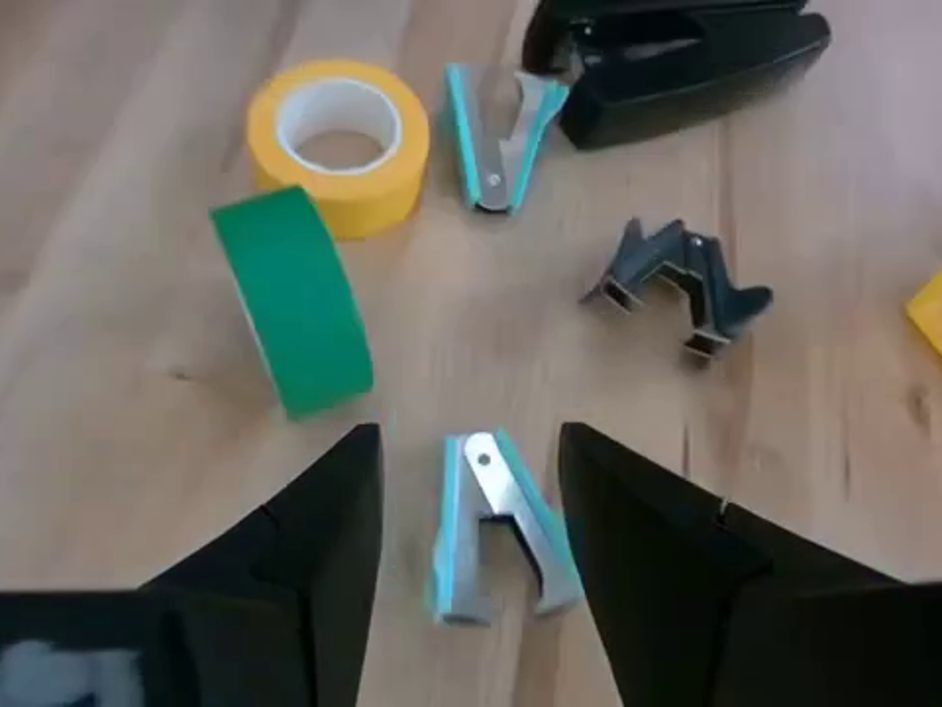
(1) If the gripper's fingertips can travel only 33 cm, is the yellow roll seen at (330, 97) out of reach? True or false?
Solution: False.
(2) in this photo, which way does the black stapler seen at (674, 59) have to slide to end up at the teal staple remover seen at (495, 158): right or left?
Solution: Left.
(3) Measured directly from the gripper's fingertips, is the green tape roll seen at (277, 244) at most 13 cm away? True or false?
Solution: True.
